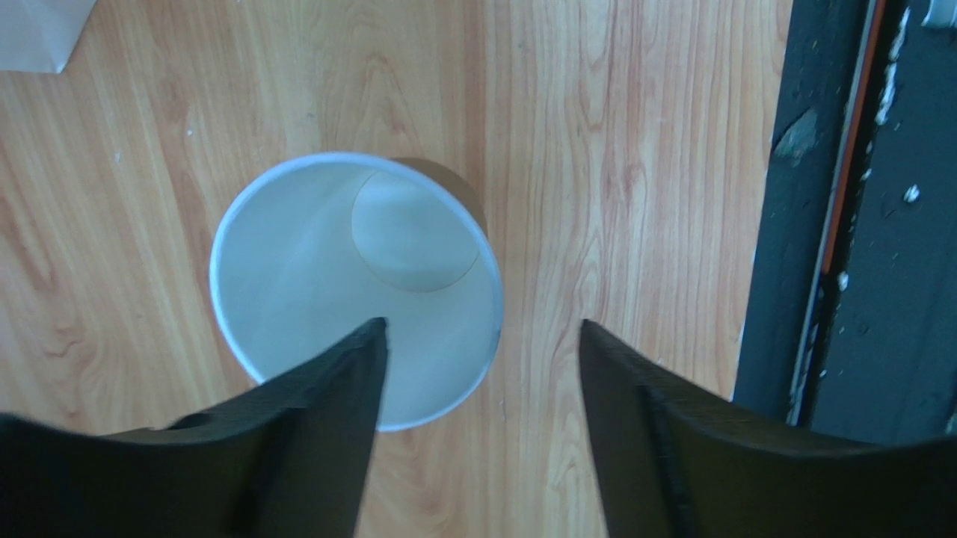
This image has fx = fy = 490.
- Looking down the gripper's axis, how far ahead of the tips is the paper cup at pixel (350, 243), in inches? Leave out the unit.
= 2.9
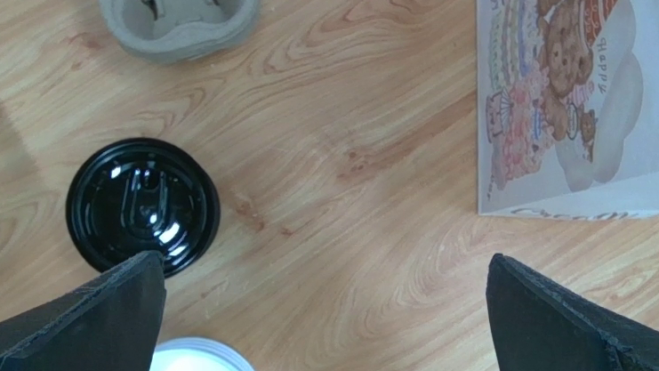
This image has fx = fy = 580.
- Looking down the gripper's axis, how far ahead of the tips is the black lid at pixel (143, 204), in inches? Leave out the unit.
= 5.7
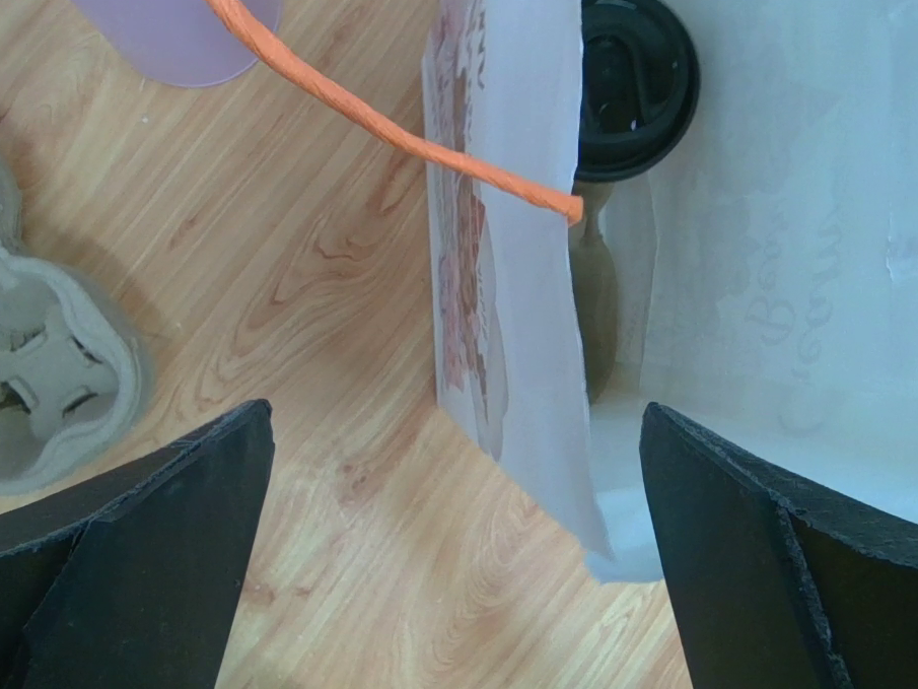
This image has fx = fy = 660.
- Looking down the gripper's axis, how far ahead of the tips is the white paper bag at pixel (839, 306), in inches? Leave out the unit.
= 3.2
